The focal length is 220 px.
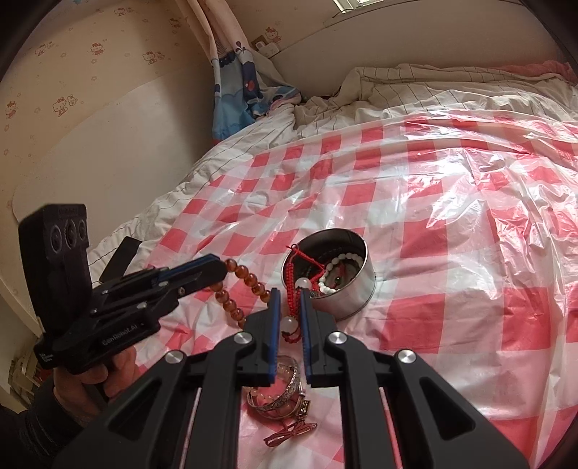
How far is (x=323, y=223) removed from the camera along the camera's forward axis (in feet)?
1.121

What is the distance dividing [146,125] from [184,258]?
733 millimetres

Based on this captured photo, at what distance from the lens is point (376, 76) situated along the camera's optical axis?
659mm

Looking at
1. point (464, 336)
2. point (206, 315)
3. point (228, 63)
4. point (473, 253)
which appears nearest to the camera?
point (464, 336)

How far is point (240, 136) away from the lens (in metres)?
0.714

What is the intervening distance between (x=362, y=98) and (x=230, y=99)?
579mm

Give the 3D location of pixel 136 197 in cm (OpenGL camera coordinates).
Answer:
(-64.8, 18.7, -75.8)

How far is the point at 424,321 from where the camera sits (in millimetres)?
157

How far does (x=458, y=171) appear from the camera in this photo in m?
0.261

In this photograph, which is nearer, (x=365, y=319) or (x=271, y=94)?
(x=365, y=319)

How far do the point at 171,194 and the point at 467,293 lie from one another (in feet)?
2.309

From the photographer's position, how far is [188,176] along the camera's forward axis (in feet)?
2.180

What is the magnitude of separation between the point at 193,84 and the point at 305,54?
1.870 feet

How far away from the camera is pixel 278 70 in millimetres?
872

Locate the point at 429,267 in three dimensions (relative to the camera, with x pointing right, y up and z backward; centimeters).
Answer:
(14.2, -2.6, -19.4)

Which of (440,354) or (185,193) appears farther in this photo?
(185,193)

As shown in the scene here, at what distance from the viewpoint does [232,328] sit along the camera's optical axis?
0.894 ft

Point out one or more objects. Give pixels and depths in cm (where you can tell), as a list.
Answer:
- red cord bracelet [290,307]
- amber bead bracelet [249,283]
- red-and-white checked plastic sheet [451,288]: 15.8 cm
- round metal tin [361,284]: 20.4 cm
